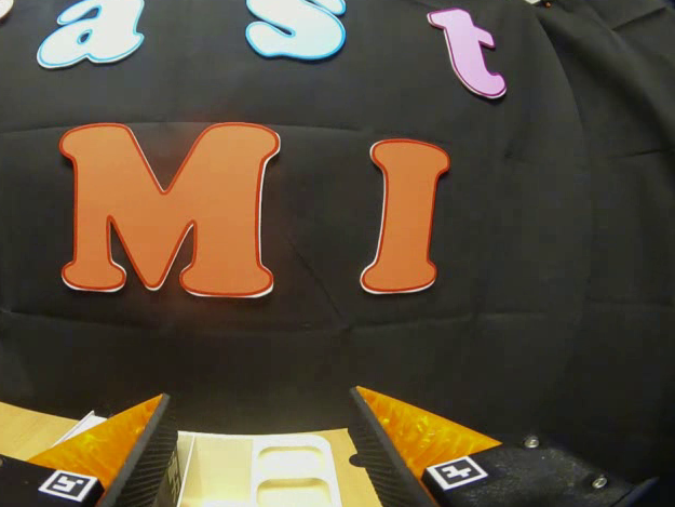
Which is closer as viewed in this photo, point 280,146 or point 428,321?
point 280,146

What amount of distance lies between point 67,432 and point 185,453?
0.375 meters

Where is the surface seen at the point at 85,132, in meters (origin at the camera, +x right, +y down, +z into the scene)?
(-0.394, -0.228, 0.417)

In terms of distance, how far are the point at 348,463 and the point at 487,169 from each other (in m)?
0.717

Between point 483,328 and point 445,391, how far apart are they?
0.184 m

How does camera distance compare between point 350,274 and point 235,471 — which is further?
point 350,274

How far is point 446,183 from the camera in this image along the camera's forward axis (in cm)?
62.2

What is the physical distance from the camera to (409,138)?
58.9cm

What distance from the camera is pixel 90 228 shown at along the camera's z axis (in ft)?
1.470

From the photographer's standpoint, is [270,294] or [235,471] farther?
[270,294]

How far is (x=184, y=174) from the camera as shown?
0.475m

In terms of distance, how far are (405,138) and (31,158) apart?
0.665 meters

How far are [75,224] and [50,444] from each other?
53.1 cm

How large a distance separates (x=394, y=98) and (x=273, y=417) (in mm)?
750

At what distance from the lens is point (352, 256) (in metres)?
0.585

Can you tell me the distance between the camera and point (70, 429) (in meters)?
0.488

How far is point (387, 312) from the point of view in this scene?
62.9 centimetres

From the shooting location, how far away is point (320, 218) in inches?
21.88

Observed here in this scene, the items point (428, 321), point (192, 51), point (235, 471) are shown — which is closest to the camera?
point (235, 471)

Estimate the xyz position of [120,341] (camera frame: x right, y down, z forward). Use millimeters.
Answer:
(-377, 186, 511)

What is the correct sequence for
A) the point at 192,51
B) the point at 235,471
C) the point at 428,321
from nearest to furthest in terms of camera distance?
the point at 235,471 < the point at 192,51 < the point at 428,321

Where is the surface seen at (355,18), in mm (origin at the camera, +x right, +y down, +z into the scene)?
(77, -532, 556)

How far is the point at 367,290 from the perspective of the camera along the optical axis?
0.602m
